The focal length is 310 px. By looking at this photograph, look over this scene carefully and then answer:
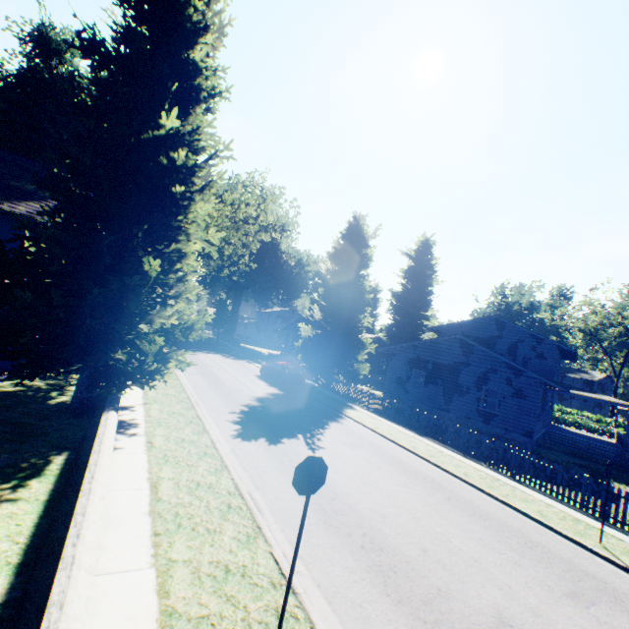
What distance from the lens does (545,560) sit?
7.60 metres

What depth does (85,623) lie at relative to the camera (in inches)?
120

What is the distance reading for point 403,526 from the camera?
25.2 feet

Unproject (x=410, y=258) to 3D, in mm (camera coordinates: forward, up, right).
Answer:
(53375, 9424, 16263)

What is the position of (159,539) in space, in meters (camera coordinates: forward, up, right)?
(5.30, -3.79, -2.61)

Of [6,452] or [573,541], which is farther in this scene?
[573,541]

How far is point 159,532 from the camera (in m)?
5.46

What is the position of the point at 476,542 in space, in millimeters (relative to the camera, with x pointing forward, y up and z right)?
(7723, -5587, 3970)

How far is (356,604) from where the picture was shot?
16.4 ft

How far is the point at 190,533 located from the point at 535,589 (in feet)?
22.9

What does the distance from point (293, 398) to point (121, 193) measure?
576 inches

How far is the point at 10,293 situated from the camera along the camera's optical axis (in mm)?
7898

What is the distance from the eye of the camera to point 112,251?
30.8 feet

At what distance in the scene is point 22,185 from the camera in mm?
18312

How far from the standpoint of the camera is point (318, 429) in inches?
567

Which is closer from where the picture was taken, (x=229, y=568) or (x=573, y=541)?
(x=229, y=568)

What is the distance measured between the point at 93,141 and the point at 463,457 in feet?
62.8

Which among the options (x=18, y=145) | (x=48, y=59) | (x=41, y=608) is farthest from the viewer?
(x=48, y=59)

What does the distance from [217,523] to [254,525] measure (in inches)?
28.0

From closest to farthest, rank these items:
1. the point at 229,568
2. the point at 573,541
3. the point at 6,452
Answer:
the point at 229,568 < the point at 6,452 < the point at 573,541

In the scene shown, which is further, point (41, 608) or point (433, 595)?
point (433, 595)

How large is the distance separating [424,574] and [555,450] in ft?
77.4

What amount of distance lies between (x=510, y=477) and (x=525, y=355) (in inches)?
739
